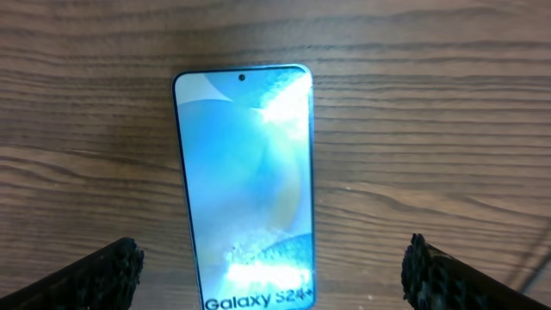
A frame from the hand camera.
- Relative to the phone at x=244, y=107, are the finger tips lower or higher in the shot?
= Lower.
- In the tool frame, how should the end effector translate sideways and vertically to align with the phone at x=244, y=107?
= Left by 0.017 m, up by 0.028 m.
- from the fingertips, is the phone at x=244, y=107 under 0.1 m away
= Yes.
